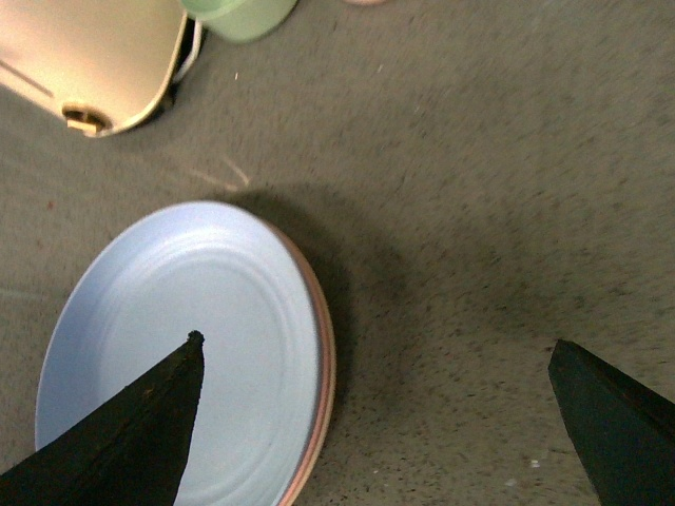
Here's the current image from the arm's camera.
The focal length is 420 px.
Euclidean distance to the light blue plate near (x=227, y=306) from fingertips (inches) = 8
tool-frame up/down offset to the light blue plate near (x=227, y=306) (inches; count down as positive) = 4
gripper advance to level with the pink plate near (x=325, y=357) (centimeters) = 9
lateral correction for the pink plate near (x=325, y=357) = left
